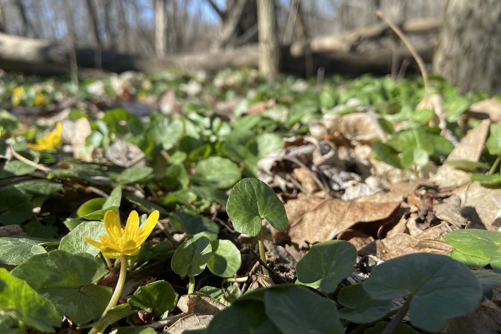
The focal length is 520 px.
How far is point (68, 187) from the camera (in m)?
0.321
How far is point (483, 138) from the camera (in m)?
0.328
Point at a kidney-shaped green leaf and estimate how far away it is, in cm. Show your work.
Position in the image: (68, 282)
Endpoints: (24, 261), (106, 303)
Size in the image = √((106 - 24)² + (303 - 261)²) = 92 px
Physical size ≈ 3.8 cm
Distance = focal length × physical size / size in the image = 520 × 3.8 / 92 = 21.5 cm
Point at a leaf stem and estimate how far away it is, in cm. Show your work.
Position in the image: (262, 251)
Endpoints: (261, 227), (265, 275)
Size in the image = √((265 - 261)² + (275 - 227)²) = 48 px
Physical size ≈ 2.2 cm
Distance = focal length × physical size / size in the image = 520 × 2.2 / 48 = 23.8 cm
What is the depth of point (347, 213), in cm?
28.9
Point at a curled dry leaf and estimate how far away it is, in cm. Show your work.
Position in the image: (335, 217)
Endpoints: (289, 220), (397, 212)
Size in the image = √((397 - 289)² + (220 - 212)²) = 108 px
Physical size ≈ 6.0 cm
Distance = focal length × physical size / size in the image = 520 × 6.0 / 108 = 28.9 cm
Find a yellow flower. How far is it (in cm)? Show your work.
Position in the image: (122, 235)
Endpoints: (96, 247), (157, 220)
Size in the image = √((157 - 96)² + (247 - 220)²) = 67 px
Physical size ≈ 2.8 cm
Distance = focal length × physical size / size in the image = 520 × 2.8 / 67 = 21.7 cm
